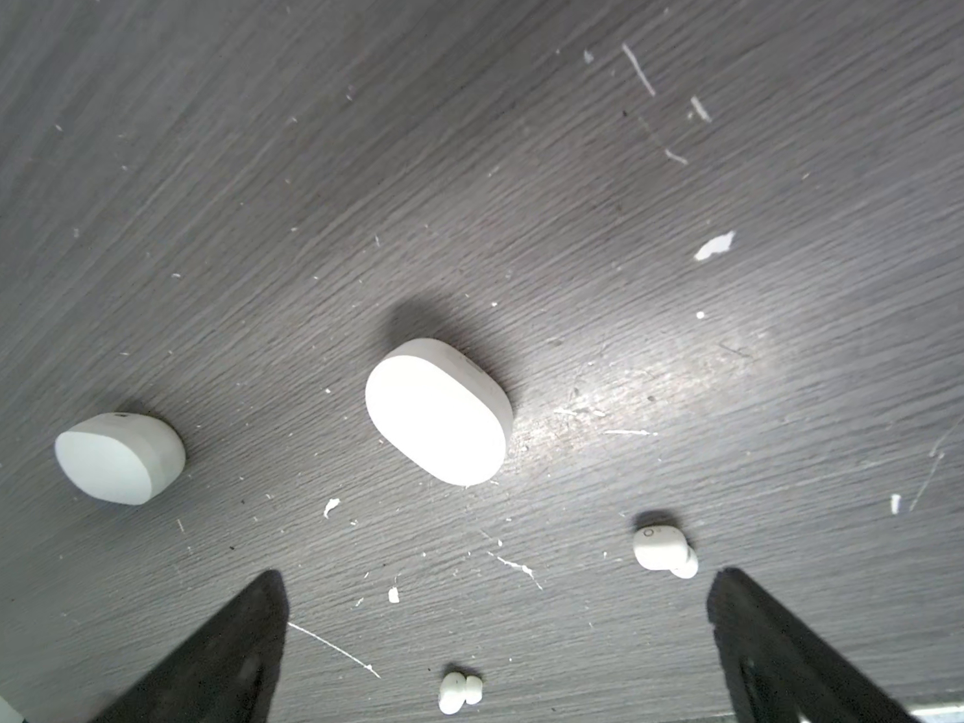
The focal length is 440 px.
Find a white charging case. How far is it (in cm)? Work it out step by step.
Pixel: (437, 407)
Edge pixels: (380, 360), (502, 460)
Size in pixels = √((502 − 380)² + (460 − 360)²) = 158 px
True size ≈ 5.7 cm
Distance = focal length × true size ÷ size in pixels = 440 × 5.7 ÷ 158 = 15.9 cm
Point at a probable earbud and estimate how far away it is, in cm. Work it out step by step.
Pixel: (662, 550)
Edge pixels: (633, 540), (697, 557)
Size in pixels = √((697 − 633)² + (557 − 540)²) = 66 px
True size ≈ 2.7 cm
Distance = focal length × true size ÷ size in pixels = 440 × 2.7 ÷ 66 = 18.0 cm
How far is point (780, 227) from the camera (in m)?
0.138
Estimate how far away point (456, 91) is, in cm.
14.6
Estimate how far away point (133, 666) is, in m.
0.344
